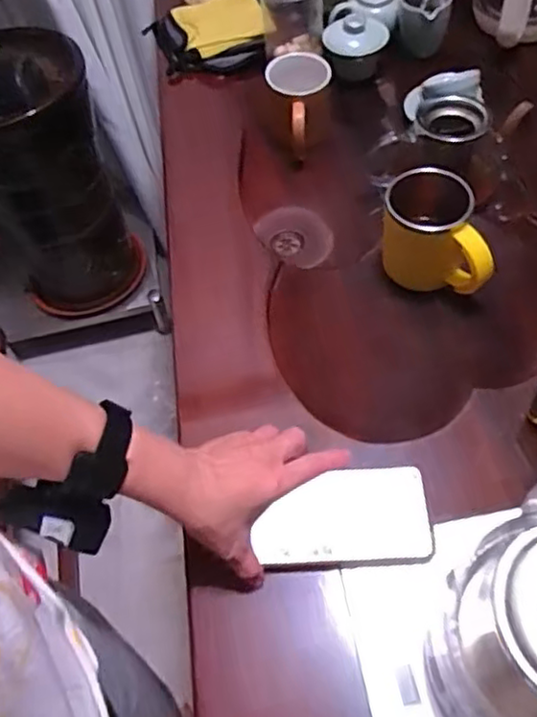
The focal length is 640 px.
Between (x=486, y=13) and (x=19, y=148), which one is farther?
(x=19, y=148)

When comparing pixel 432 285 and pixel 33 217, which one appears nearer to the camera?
pixel 432 285

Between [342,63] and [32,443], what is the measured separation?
66.6cm

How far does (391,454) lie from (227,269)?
1.198 m

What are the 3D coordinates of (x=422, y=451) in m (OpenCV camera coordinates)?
(0.138, 0.079, 0.588)

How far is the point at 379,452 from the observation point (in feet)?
1.905

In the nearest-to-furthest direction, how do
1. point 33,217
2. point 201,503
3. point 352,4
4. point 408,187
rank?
point 201,503 → point 408,187 → point 352,4 → point 33,217

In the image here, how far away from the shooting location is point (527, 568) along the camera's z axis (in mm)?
382

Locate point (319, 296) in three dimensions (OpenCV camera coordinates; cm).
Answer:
(5.7, -7.1, 69.9)

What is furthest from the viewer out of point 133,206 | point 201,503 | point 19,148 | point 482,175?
point 133,206

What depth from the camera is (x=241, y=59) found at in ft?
2.992

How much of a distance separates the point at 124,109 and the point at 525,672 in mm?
1292

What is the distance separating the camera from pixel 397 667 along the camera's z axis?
51.9 centimetres

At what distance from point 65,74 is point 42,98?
112 mm

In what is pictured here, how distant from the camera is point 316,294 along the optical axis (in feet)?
2.292

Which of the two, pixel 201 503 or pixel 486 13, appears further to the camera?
pixel 486 13

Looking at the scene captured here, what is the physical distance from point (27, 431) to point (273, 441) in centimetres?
19.8

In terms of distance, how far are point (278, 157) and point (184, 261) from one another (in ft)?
2.977

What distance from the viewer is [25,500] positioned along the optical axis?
0.460 m

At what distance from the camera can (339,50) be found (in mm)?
838

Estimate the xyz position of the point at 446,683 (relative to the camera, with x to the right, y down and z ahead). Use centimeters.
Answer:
(12.3, 21.9, 47.7)

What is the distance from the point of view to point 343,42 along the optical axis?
32.89 inches

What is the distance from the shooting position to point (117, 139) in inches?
55.39
